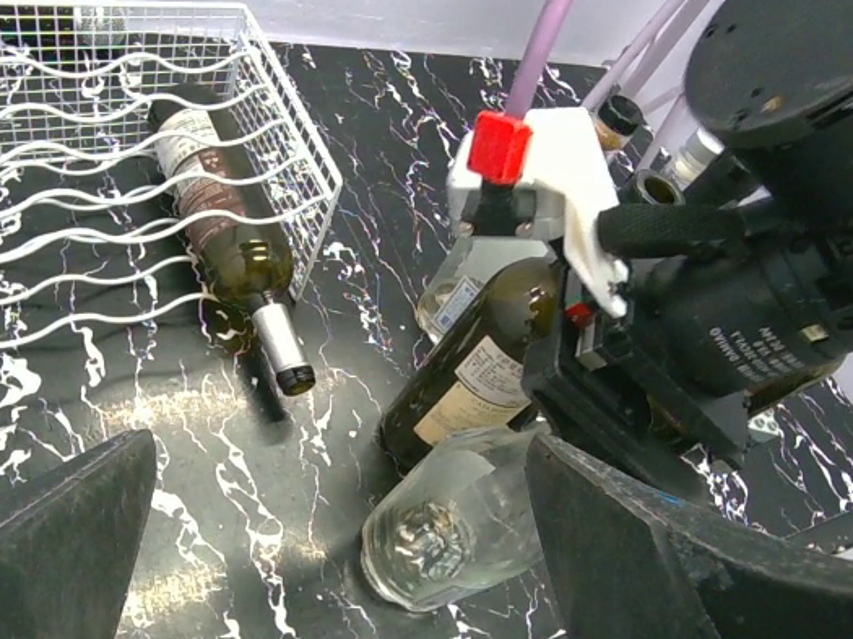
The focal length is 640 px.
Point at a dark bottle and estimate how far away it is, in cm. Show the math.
Location: (463, 389)
Edge pixels: (444, 338), (529, 403)
Apparent size = sqrt((529 - 444)^2 + (403 - 338)^2) = 107 px
Actual size: about 7.0 cm
Distance = focal length * actual size / apparent size = 640 * 7.0 / 107 = 41.9 cm
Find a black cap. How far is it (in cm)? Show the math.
Location: (618, 113)
Edge pixels: (606, 100), (635, 129)
Apparent size = sqrt((635 - 606)^2 + (129 - 100)^2) = 41 px
Actual size: about 2.6 cm
Distance = focal length * actual size / apparent size = 640 * 2.6 / 41 = 40.6 cm
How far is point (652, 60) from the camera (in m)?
0.719
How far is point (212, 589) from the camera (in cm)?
43.1
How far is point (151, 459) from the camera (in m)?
0.149
